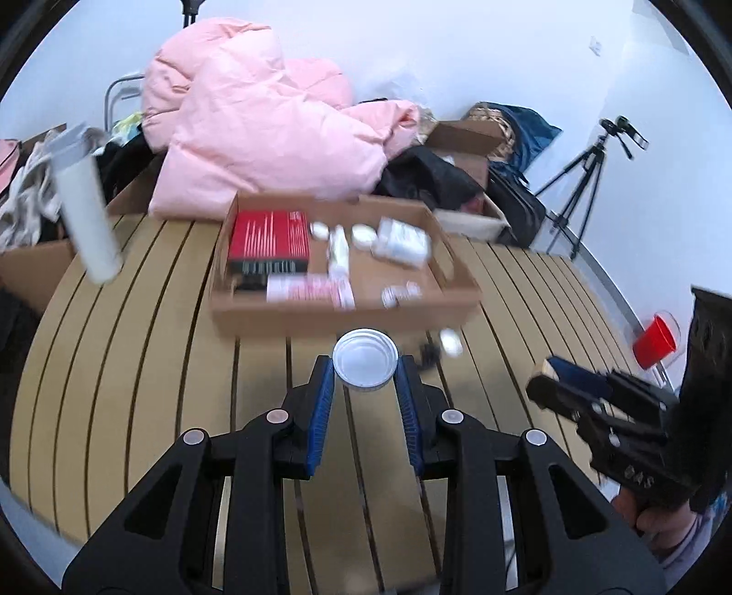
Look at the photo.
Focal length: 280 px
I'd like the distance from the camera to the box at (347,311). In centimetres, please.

27.1 centimetres

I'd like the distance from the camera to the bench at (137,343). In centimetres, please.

24.2 centimetres

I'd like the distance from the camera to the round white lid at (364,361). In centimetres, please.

12.0 centimetres

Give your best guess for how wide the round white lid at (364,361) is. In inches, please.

1.1 inches

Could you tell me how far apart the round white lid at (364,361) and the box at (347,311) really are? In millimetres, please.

152 millimetres

